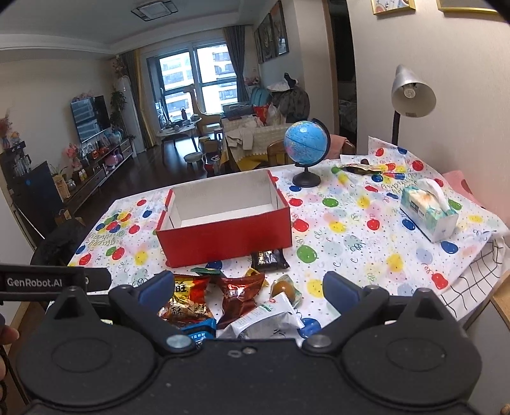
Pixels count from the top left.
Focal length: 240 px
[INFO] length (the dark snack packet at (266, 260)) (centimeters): 6.5
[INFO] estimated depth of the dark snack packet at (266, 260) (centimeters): 45.7
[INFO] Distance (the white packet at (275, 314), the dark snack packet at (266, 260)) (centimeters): 14.8
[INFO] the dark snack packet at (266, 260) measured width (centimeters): 3.9
